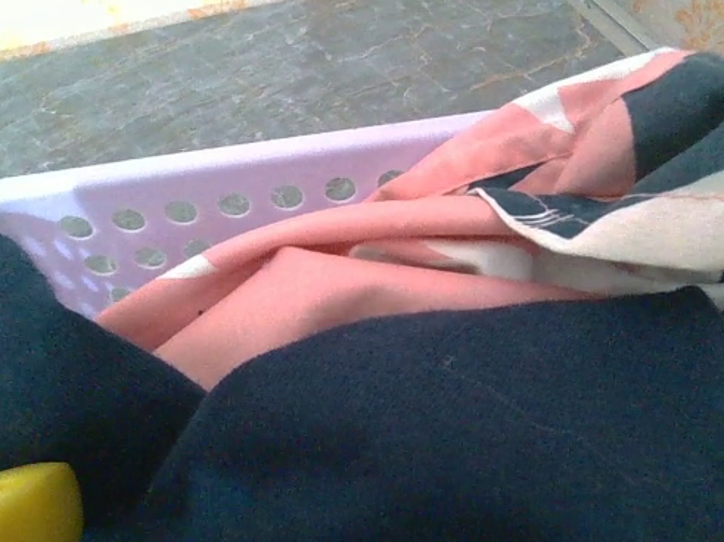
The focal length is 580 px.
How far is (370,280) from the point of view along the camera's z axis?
0.109 m

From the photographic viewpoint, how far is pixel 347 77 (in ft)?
1.032

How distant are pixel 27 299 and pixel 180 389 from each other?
0.094ft

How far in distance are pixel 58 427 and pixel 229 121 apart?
23.6 cm

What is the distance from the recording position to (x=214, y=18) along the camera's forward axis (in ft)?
1.218

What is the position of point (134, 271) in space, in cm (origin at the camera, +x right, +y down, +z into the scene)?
(-6.7, 0.0, 16.9)

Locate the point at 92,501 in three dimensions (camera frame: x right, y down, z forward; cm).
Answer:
(-4.4, 3.8, 9.3)

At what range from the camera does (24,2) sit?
1.237 ft

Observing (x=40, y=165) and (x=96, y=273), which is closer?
(x=96, y=273)

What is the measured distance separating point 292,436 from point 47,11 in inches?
16.40

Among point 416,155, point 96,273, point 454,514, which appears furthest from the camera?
point 96,273

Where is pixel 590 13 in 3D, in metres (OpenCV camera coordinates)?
(0.138, -0.155, 0.344)

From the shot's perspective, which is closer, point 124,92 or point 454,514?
point 454,514

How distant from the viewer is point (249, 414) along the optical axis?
0.256 ft

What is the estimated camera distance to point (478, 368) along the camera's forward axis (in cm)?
7.9

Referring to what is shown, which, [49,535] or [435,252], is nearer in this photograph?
[49,535]

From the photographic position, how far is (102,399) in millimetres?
90

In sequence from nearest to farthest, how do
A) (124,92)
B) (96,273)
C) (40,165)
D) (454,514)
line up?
(454,514) < (96,273) < (40,165) < (124,92)

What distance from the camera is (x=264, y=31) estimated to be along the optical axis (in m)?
0.354

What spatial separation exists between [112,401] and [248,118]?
23.2 cm

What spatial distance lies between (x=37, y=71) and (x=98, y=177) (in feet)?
0.862

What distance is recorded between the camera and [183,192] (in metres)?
0.149
